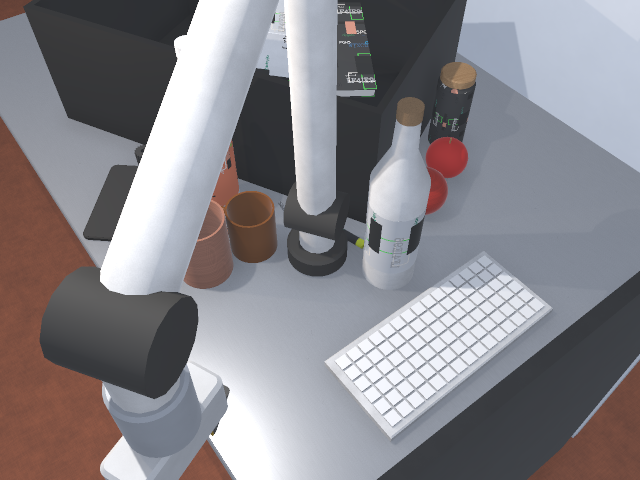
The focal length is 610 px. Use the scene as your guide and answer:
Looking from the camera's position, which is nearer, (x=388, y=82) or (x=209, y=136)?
(x=209, y=136)

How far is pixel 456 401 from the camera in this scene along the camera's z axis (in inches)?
30.55

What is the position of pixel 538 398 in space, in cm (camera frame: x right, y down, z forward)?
(26.8, 19.5, 75.4)

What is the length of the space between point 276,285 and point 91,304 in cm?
51.9

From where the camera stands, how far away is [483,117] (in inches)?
44.29

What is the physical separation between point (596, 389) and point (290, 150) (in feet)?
2.450

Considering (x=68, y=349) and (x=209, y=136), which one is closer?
(x=68, y=349)

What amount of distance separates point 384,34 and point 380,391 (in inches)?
27.60

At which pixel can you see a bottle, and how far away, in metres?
[397,203], 0.742 metres

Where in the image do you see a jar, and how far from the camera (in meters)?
[452, 101], 0.979 meters

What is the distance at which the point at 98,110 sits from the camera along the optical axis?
1.065 meters

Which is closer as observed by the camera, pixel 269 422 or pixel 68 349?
pixel 68 349

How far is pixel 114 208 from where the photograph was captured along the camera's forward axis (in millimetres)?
972

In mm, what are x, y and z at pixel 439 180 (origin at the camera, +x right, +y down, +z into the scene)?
(181, -90, 931)

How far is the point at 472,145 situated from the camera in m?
1.077

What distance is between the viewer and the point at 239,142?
95.7 cm

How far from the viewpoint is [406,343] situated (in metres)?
0.809

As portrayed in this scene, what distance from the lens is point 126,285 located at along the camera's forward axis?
38.2 centimetres

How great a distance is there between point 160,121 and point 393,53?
861 millimetres
